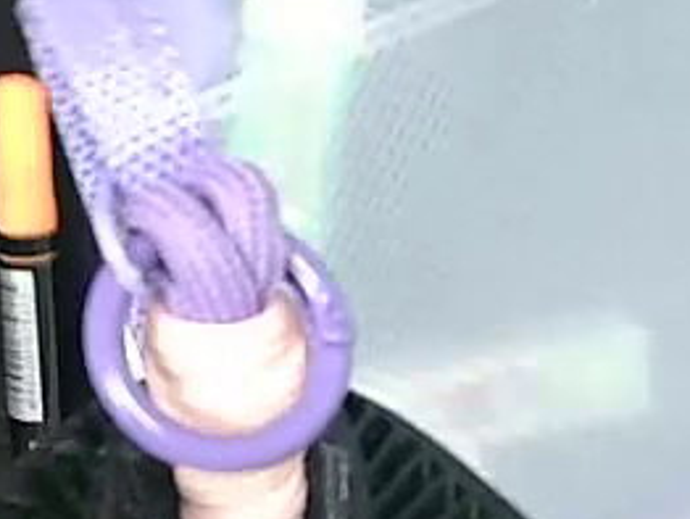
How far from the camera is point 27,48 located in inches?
8.13

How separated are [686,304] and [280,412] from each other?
144 mm

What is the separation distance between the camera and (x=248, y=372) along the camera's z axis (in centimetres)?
10.4

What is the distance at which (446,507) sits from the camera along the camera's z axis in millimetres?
103

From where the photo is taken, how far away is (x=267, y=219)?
106mm

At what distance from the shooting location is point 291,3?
205mm

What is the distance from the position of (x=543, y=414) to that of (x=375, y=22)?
0.082 m

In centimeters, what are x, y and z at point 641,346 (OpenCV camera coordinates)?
(5.7, 1.7, 23.2)

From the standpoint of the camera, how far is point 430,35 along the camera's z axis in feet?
0.687

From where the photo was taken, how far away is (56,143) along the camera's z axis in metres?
0.211

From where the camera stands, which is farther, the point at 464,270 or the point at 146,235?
the point at 464,270

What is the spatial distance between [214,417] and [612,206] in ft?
0.446

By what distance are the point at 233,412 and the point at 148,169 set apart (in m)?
0.023

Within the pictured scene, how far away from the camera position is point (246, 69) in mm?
206

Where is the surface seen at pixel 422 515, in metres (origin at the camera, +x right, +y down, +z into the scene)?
(0.007, 0.022, 0.102)

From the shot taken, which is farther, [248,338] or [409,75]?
[409,75]

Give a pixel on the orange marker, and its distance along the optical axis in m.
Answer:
[17,243], 0.208 m
